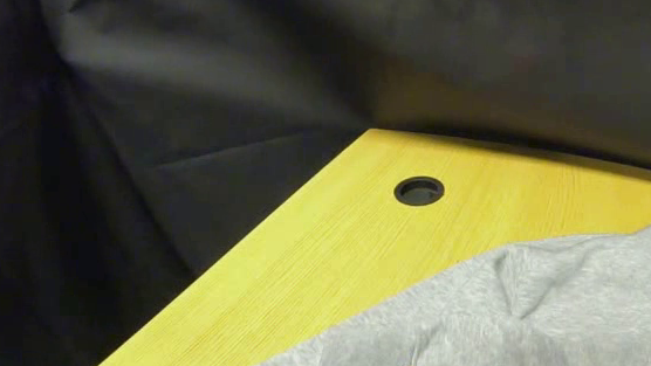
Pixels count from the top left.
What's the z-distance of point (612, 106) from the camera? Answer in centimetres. 32.5 cm
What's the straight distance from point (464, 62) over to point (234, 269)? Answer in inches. 14.0 in
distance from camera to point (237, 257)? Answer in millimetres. 337 mm
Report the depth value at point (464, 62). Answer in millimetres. 395 mm
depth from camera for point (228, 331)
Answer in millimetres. 265 mm
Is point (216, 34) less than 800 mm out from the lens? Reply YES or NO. YES
